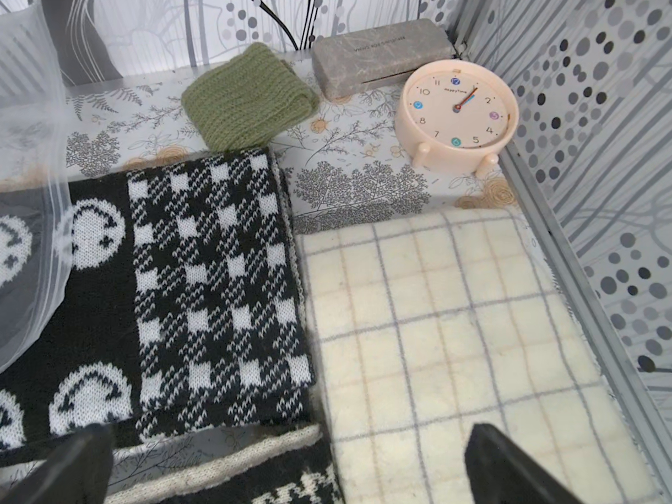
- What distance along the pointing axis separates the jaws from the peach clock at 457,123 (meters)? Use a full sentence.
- The peach clock at 457,123 lies ahead of the gripper tips, along the gripper axis, by 0.347 m.
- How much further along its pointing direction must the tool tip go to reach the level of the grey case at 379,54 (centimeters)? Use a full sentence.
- For the fingertips to be even with the grey case at 379,54, the arm must advance 41.8 cm.
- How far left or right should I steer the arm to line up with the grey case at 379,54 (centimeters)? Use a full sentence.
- I need to move sideways to line up with the grey case at 379,54, and the move is 10.4 cm right.
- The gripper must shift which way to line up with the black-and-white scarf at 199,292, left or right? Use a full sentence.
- In this image, the black-and-white scarf at 199,292 sits on the gripper's left.
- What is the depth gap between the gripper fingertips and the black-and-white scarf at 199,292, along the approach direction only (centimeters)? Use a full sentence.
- The black-and-white scarf at 199,292 lies ahead of the gripper tips, along the gripper axis, by 19.9 cm.
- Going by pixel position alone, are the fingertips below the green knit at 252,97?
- Yes.
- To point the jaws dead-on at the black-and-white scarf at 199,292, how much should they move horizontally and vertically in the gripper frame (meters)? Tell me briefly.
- Shift 0.079 m left and 0.095 m down.
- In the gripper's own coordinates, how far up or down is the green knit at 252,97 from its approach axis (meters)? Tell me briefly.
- The gripper should go 0.033 m up.
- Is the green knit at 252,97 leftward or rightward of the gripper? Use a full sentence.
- For alignment with the green knit at 252,97, the direction of travel is left.
